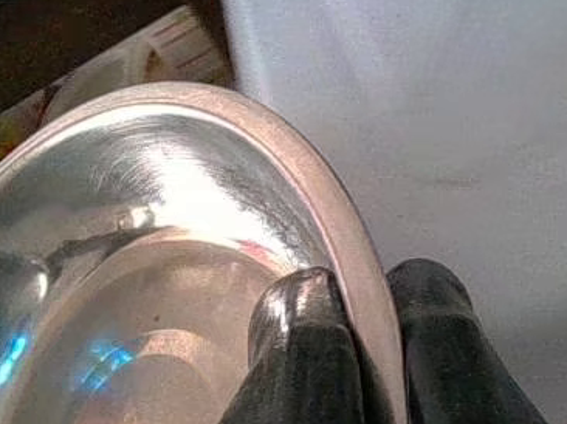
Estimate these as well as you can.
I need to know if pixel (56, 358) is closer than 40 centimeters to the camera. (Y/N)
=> Y
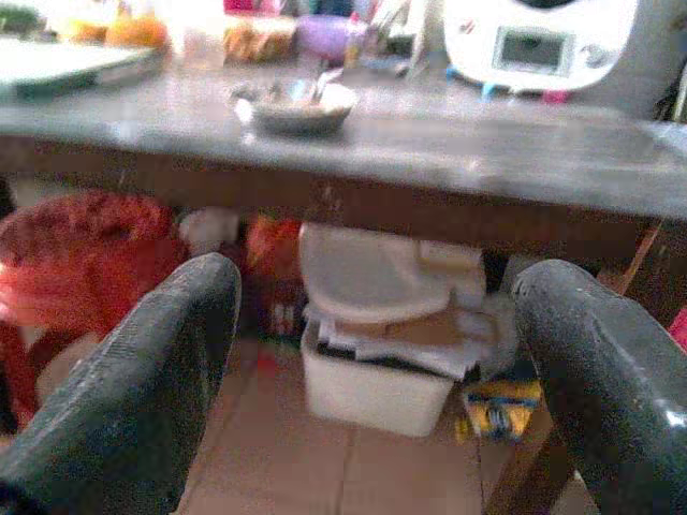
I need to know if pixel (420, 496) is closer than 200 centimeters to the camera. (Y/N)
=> Y
